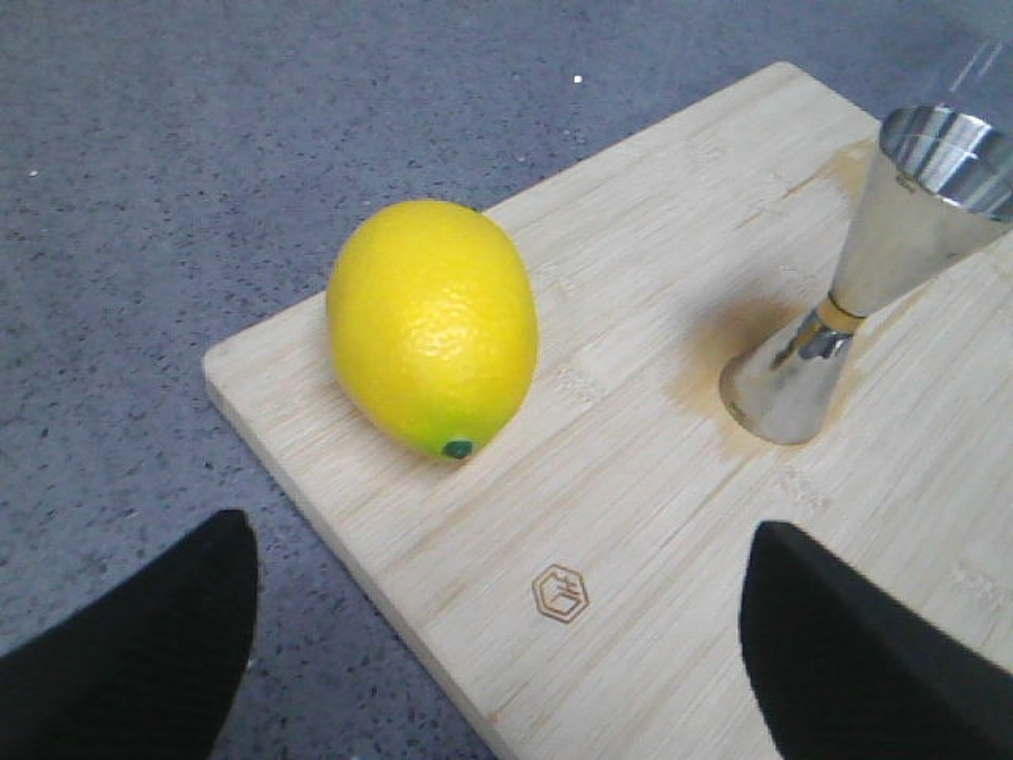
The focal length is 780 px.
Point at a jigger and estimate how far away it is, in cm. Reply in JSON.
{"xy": [937, 198], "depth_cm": 19.9}
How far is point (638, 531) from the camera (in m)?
0.255
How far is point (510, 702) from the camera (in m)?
0.213
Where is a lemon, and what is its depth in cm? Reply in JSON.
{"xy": [431, 304], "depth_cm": 21.5}
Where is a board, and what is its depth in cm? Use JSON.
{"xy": [557, 573], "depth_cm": 24.0}
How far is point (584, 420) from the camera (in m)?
0.277
